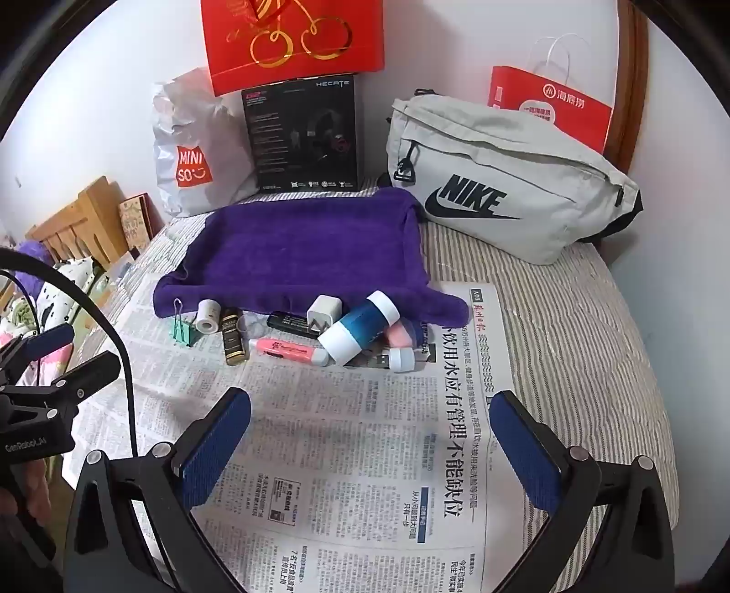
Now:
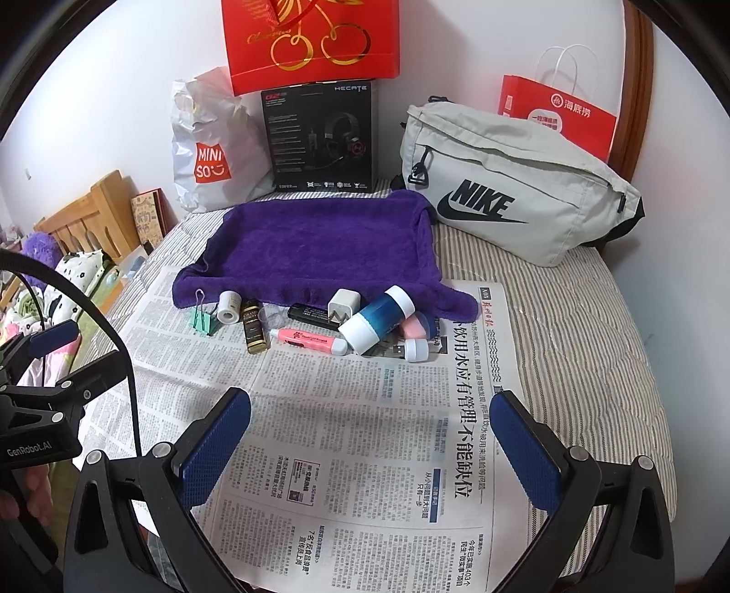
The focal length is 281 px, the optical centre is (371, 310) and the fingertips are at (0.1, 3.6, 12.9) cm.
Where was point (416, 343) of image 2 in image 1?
[401, 353]
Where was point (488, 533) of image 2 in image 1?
[480, 552]
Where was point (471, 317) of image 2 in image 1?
[461, 322]
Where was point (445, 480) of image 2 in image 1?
[433, 499]
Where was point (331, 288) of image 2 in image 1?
[312, 294]
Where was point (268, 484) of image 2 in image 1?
[249, 503]
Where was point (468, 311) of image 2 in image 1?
[458, 316]
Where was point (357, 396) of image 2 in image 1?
[339, 410]
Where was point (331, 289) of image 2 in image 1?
[312, 296]
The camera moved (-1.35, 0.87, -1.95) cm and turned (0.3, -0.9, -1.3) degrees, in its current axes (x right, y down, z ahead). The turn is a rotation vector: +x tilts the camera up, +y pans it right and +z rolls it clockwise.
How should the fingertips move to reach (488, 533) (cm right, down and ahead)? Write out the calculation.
In image 1: (480, 552)
Lens distortion: too large to triangulate
Estimated depth ≈ 16.5 cm
Right of the camera ≈ 9.9 cm
Down from the camera ≈ 18.8 cm
From the fingertips = (right, down, depth) - fingertips = (9.9, 18.8, 16.5) - (0.1, 3.6, 12.9) = (9.8, 15.2, 3.6) cm
Between the fingers? no
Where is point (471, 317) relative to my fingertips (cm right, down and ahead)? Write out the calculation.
In image 1: (461, 322)
Lens distortion: small
Corrected for the turn = (461, 322) rotated by (-0.3, 0.9, 1.3) degrees = (466, 326)
Parallax in y = 326 - 317 = 9 px, too small to triangulate
Estimated depth ≈ 30.8 cm
Right of the camera ≈ 11.4 cm
Down from the camera ≈ 0.9 cm
From the fingertips = (right, down, depth) - fingertips = (11.4, 0.9, 30.8) - (0.1, 3.6, 12.9) = (11.3, -2.7, 17.9) cm
Between the fingers? no
